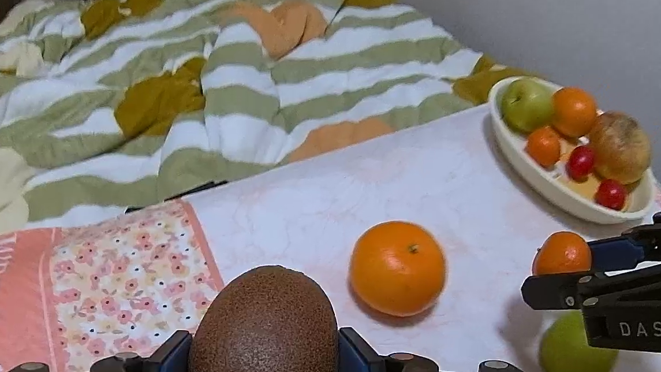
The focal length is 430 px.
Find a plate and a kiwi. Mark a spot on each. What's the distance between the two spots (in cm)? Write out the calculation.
Plate: pixel (546, 181), depth ≈ 28.8 cm
Kiwi: pixel (264, 345), depth ≈ 13.1 cm
Difference in the image plane ≈ 23.7 cm
Depth difference = 28.8 - 13.1 = 15.7 cm
Total distance = √(difference in the image plane² + depth difference²) = √(23.7² + 15.7²) = 28.4 cm
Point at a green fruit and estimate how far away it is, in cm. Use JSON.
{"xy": [575, 364], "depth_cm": 19.8}
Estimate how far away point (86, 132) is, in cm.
61.9
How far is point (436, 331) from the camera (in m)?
0.25
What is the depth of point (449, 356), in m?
0.24
